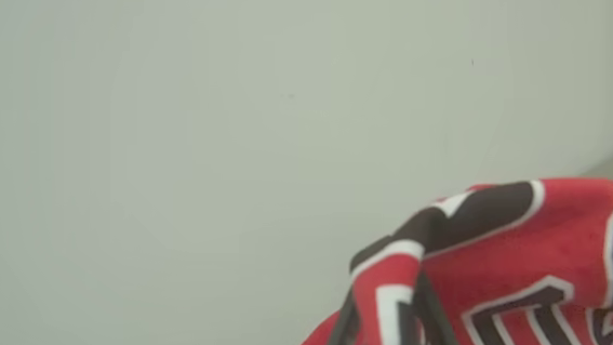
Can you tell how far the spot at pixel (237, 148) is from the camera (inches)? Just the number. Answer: 21.9
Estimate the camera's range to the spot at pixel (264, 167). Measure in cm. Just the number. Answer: 57.8
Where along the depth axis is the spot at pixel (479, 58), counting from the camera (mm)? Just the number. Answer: 751
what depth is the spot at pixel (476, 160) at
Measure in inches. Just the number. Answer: 30.8
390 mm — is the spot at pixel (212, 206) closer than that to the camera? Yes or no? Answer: no
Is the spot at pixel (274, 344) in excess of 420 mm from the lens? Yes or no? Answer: yes
